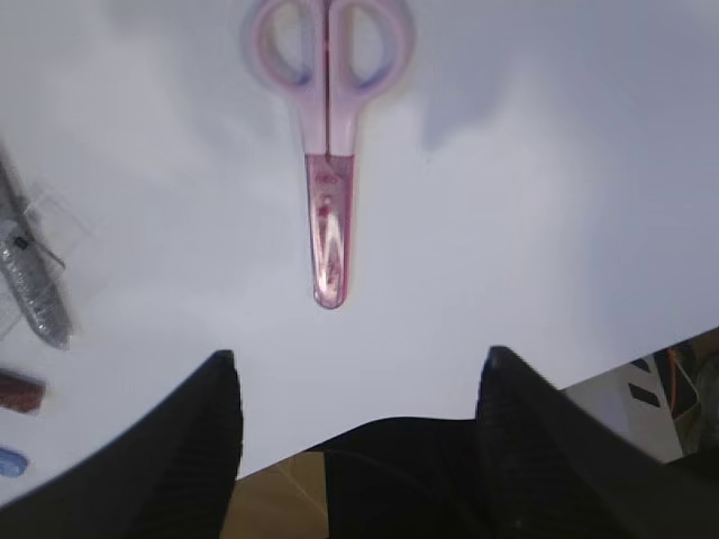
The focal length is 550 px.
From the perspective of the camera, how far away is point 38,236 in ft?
0.804

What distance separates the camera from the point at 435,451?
426mm

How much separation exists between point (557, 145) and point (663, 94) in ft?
0.117

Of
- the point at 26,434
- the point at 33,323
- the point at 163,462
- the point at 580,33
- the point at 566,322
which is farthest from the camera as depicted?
the point at 26,434

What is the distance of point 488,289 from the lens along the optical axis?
0.748ft

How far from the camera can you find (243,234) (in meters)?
0.232

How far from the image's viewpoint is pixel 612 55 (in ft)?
0.590

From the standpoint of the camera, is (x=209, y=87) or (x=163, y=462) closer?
(x=163, y=462)

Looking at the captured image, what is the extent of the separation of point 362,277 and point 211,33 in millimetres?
110

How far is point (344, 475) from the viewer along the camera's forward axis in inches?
17.19

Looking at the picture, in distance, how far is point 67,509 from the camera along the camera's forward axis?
6.5cm

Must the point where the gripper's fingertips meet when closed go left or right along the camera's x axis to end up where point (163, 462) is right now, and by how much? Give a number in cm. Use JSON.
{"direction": "left", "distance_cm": 2.6}

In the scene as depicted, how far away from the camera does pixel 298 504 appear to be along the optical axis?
1519 millimetres

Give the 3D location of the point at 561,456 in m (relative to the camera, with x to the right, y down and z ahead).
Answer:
(0.028, 0.029, 0.078)

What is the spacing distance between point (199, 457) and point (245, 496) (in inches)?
63.19

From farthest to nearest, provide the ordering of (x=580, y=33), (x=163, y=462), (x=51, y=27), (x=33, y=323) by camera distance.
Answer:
(x=33, y=323), (x=51, y=27), (x=580, y=33), (x=163, y=462)

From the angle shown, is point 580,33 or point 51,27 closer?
point 580,33

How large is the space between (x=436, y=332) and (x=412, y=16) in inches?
5.09

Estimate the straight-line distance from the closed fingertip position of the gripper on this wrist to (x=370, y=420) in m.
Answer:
0.163

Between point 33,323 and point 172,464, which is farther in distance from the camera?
point 33,323

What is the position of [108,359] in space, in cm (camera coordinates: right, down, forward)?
(-12.7, 5.6, 27.8)

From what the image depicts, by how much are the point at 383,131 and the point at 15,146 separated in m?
0.152

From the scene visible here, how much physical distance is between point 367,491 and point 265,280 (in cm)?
25.9

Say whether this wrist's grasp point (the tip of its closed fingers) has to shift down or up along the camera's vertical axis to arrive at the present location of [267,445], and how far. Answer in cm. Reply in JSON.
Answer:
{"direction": "down", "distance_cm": 7.8}

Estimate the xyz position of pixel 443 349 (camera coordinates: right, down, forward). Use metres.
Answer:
(0.036, 0.045, 0.246)

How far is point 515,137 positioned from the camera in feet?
0.645

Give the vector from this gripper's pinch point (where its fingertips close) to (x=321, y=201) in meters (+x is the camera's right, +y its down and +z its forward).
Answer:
(-0.014, -0.044, 0.091)
